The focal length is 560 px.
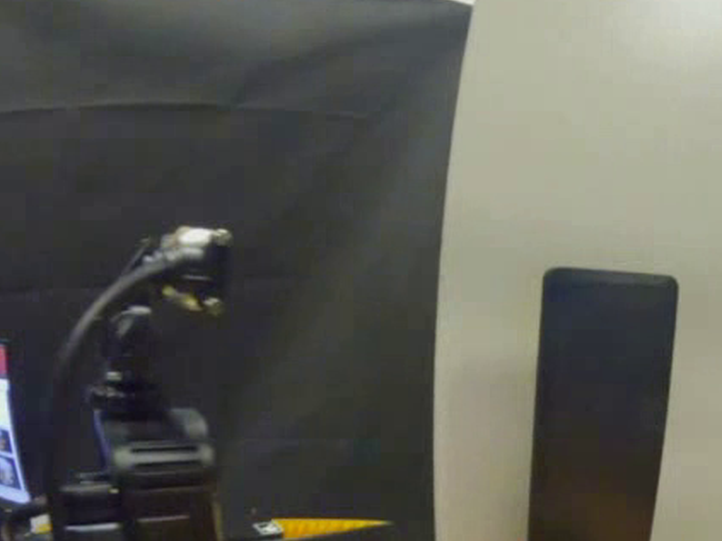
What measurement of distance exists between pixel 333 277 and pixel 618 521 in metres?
0.684

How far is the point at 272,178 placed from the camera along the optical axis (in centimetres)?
78.1

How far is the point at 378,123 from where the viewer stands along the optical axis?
81.3cm

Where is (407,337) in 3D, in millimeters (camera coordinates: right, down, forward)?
(68, 111, 802)

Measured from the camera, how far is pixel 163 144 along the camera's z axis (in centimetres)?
77.1

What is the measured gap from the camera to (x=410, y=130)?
0.820 m

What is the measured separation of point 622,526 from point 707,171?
11.5 centimetres

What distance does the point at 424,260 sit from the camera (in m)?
0.809

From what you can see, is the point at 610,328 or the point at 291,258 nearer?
the point at 610,328

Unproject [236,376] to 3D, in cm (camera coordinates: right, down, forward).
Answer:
(-18.0, 15.5, 74.0)

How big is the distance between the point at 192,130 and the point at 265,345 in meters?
0.373

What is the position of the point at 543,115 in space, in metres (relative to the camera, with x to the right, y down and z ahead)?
(0.046, -0.050, 0.139)

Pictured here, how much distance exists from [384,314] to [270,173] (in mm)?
289

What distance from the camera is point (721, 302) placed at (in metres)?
0.128

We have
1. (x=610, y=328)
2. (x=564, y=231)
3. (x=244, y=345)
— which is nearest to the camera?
(x=610, y=328)

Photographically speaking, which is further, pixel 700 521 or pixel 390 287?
pixel 390 287

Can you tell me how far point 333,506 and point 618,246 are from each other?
28.92 inches

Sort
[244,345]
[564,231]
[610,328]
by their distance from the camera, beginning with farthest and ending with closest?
[244,345], [564,231], [610,328]

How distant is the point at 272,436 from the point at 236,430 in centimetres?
5.3

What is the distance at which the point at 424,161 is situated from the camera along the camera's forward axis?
32.18 inches

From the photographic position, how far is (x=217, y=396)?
0.735m

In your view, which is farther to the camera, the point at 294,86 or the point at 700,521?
the point at 294,86

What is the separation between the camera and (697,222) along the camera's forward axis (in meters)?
0.131
